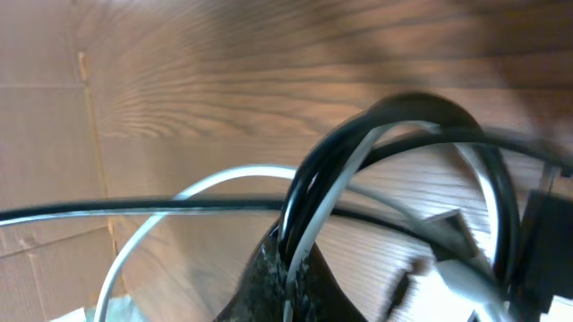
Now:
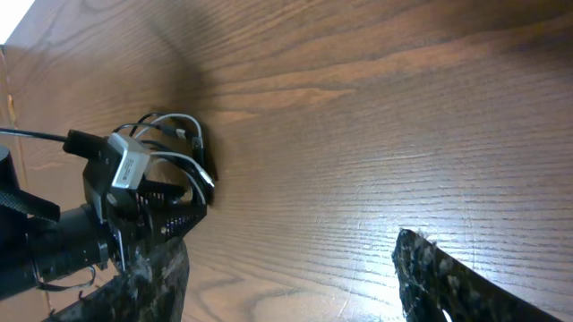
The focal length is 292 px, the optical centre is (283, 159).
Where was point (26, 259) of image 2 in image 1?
moved
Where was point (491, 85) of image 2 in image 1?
out of view
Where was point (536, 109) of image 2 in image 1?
out of view
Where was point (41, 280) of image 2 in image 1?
moved
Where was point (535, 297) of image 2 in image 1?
out of view
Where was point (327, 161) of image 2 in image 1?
out of view
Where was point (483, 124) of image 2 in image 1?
out of view
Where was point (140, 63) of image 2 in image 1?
[225, 15]
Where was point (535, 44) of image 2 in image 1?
out of view
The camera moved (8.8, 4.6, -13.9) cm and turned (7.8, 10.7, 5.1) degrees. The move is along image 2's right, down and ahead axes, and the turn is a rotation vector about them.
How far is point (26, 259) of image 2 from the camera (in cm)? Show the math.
Same point in image 1: it moved, so can't triangulate
Depth ≈ 22.9 cm
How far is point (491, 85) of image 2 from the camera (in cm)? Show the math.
Same point in image 1: out of view, so can't triangulate
Depth ≈ 18.2 cm
